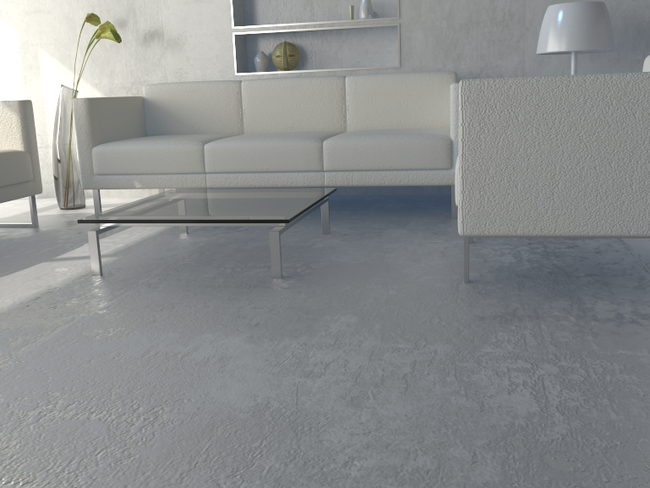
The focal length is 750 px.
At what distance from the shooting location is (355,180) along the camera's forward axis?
11.1 ft

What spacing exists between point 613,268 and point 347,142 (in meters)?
1.39

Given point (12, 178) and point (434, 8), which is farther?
point (434, 8)

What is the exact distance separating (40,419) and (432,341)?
0.86 meters

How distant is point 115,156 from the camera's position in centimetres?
360

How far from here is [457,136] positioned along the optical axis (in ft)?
10.7

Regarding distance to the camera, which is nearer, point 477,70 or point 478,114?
point 478,114

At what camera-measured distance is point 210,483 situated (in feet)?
3.72

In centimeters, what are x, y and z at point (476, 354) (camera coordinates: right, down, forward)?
(33, 24, 164)

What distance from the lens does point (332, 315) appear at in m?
1.97

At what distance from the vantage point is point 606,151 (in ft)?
6.64

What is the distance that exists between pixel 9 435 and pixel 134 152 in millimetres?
2402

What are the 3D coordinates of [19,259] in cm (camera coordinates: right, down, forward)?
(-116, 6, 284)

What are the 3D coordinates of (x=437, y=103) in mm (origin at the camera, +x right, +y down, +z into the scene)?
(572, -713, 3826)

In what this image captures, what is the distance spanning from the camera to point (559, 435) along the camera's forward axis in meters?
1.25

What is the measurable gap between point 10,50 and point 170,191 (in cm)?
205

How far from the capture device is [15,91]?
180 inches

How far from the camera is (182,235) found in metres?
3.20

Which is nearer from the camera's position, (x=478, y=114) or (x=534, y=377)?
(x=534, y=377)

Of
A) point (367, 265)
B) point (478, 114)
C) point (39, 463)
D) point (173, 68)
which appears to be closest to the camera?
point (39, 463)

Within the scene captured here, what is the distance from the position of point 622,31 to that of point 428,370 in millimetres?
2904

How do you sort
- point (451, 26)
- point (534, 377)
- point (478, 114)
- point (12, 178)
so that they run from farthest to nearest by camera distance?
point (451, 26)
point (12, 178)
point (478, 114)
point (534, 377)

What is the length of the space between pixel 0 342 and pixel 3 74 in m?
3.20
